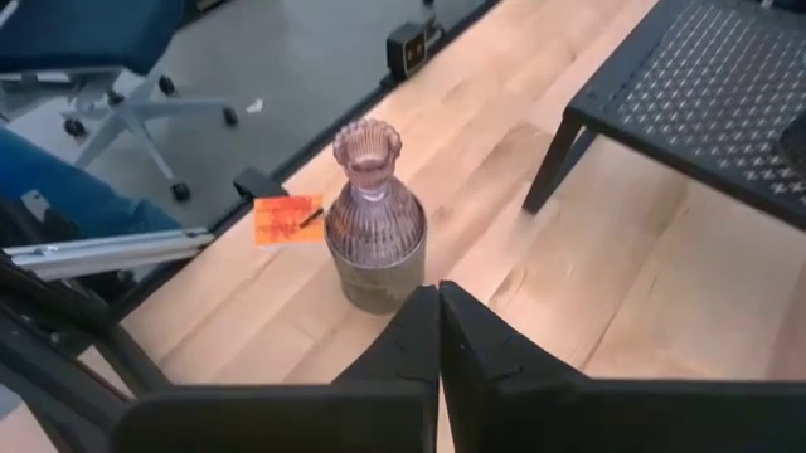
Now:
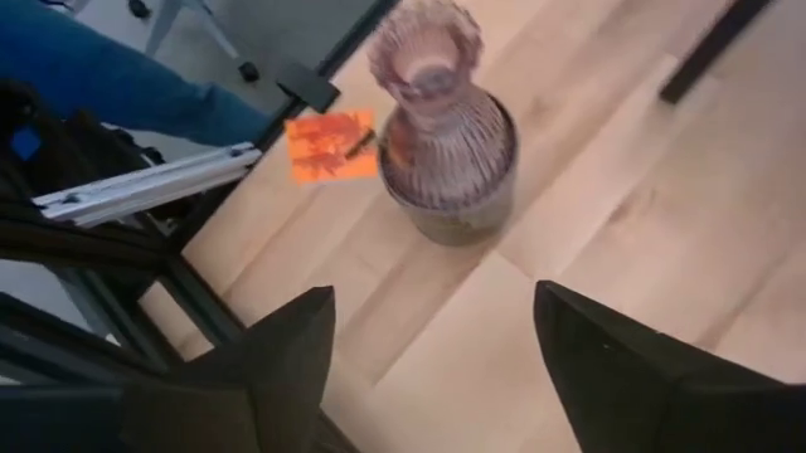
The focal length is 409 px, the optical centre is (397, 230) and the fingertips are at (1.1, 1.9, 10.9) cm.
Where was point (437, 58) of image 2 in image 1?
[374, 155]
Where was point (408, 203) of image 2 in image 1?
[347, 260]
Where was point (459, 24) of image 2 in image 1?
[388, 134]
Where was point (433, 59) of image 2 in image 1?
[371, 155]
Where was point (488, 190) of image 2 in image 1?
[405, 253]
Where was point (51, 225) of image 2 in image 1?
[19, 270]
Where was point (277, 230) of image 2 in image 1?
[221, 302]
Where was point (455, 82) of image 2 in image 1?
[385, 165]
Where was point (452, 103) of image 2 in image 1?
[384, 179]
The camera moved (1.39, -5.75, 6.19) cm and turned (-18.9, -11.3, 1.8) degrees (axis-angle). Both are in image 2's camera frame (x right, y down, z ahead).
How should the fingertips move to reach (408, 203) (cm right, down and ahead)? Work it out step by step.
Match in image 1: (347, 260)
Lens distortion: small
Without the rotation = (347, 260) rotated by (18.9, 11.3, -1.8) degrees = (427, 123)
Disparity in y = 123 - 203 = -80 px
Pixels from centre = 123 - 230 = -107 px
Depth = (focal length * move down - pixels from centre * move ahead) / disparity = (409 * (-5.75) - (-107) * 6.19) / (-80) = (-2351.75 - (-662.33)) / (-80) = -1689.42 / (-80) = 21.1 cm
Right of the camera = (x - centre x) * depth / focal length = (408 - 397) * 21.1 / 409 = 0.6 cm
Down from the camera = (y - centre y) * depth / focal length = (203 - 230) * 21.1 / 409 = -1.4 cm
From the fingertips = (right, down, depth) - fingertips = (0.6, -1.4, 21.1) - (1.1, 1.9, 10.9) = (-0.5, -3.3, 10.2) cm
Would closing now pinch that exact spot? no
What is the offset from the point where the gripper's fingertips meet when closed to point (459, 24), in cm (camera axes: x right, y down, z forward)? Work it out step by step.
Match in image 1: (388, 134)
Lens distortion: small
Without the rotation = (388, 134) rotated by (18.9, 11.3, -1.8) degrees = (469, -31)
Disparity in y = -31 - 24 = -55 px
Pixels from centre = -31 - 230 = -261 px
Depth = (focal length * move down - pixels from centre * move ahead) / disparity = (409 * (-5.75) - (-261) * 6.19) / (-55) = (-2351.75 - (-1615.59)) / (-55) = -736.16 / (-55) = 13.4 cm
Right of the camera = (x - centre x) * depth / focal length = (459 - 397) * 13.4 / 409 = 2.0 cm
Down from the camera = (y - centre y) * depth / focal length = (24 - 230) * 13.4 / 409 = -6.7 cm
From the fingertips = (right, down, depth) - fingertips = (2.0, -6.7, 13.4) - (1.1, 1.9, 10.9) = (0.9, -8.6, 2.5) cm
Would closing now pinch that exact spot? no
